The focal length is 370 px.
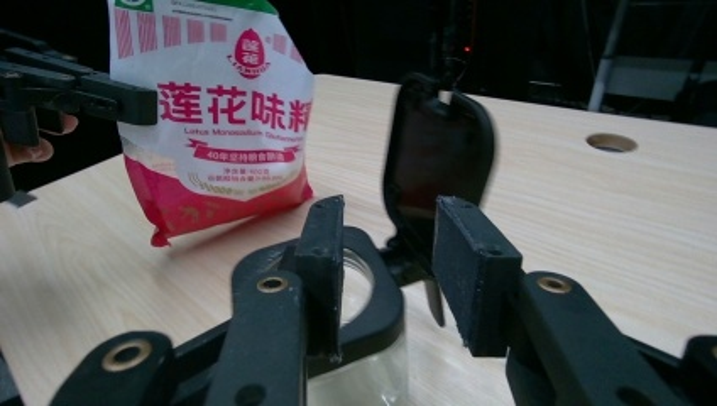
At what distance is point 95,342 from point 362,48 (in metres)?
1.600

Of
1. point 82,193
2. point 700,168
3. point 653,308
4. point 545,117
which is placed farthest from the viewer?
point 545,117

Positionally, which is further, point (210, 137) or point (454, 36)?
point (454, 36)

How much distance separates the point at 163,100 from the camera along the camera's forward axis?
0.232 meters

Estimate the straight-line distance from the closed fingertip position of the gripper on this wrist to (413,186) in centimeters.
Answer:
6.2

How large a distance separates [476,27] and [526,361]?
2134mm

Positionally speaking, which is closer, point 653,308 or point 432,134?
point 432,134

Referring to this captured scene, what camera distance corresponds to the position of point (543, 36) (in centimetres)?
176.2

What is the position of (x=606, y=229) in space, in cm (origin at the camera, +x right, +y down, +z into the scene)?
(20.4, 2.2, 30.0)

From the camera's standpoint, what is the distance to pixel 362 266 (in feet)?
0.610

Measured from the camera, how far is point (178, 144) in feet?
0.821

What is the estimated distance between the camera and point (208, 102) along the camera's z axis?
24.3cm

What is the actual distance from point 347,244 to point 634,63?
5.456 ft

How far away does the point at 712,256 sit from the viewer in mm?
266

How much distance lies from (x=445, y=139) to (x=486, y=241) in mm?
71

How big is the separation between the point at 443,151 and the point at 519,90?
1.876 meters

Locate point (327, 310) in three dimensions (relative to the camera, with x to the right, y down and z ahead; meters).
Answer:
(-0.006, 0.021, 0.073)

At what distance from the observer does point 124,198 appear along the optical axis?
41.9 cm

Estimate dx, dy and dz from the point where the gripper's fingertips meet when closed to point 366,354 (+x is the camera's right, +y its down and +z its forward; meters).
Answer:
(-0.006, 0.055, 0.037)

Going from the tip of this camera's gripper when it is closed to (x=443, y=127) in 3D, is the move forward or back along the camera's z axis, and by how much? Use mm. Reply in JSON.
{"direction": "forward", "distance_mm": 29}

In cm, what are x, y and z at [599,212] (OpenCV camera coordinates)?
(21.0, 0.9, 31.8)

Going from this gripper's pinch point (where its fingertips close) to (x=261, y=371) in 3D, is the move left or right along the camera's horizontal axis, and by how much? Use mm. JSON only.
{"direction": "left", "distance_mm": 22}

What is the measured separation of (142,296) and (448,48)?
78.36 inches

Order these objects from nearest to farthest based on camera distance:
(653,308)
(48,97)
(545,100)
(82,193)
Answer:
(48,97) < (653,308) < (82,193) < (545,100)

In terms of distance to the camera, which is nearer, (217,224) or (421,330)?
(421,330)

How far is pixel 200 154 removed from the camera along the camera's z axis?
26.0 centimetres

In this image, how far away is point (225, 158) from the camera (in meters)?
0.270
